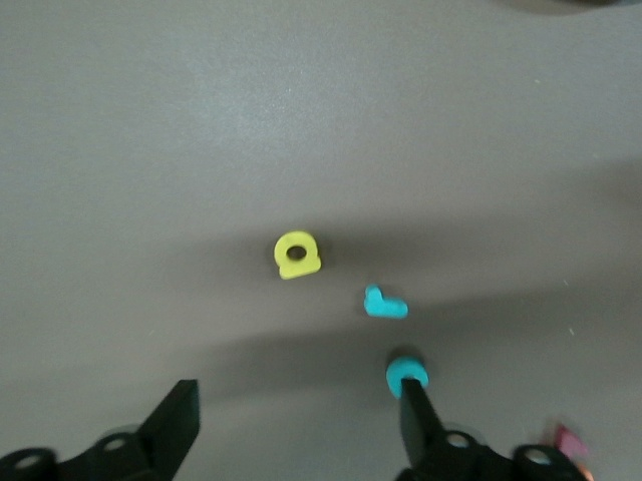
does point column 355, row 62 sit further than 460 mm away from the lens No
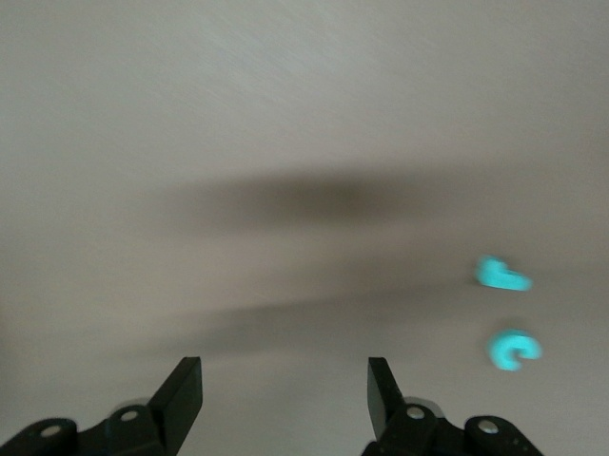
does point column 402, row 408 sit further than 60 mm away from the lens Yes
